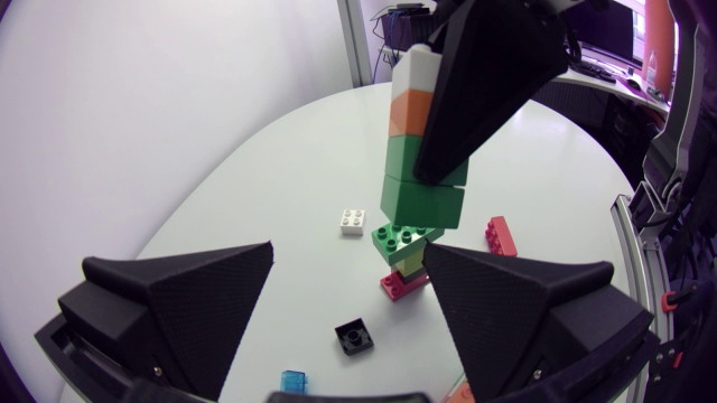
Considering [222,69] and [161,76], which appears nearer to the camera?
[161,76]

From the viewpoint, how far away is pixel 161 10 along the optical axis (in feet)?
1.175

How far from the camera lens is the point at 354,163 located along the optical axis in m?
0.488

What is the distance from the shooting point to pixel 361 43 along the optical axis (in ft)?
2.442

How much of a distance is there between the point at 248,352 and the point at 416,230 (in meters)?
0.245

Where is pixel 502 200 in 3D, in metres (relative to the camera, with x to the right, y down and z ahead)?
(0.245, 0.029, 0.346)

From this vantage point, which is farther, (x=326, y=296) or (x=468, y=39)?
(x=326, y=296)

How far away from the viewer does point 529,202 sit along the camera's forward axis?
0.331 metres

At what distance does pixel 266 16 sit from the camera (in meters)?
0.653

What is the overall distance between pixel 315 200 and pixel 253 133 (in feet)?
1.344

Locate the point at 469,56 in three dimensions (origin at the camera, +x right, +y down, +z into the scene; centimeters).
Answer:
(4.8, -4.9, 8.2)

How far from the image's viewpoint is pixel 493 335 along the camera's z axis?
2.06 inches

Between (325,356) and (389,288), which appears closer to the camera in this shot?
(325,356)

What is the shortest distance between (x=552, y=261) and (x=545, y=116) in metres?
0.457

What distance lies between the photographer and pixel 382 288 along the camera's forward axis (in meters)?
0.288

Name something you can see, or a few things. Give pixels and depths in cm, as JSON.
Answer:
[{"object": "white brick", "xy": [357, 219], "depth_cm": 35.3}]

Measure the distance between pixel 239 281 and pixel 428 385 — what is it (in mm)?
235

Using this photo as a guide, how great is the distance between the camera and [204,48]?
1.652 ft
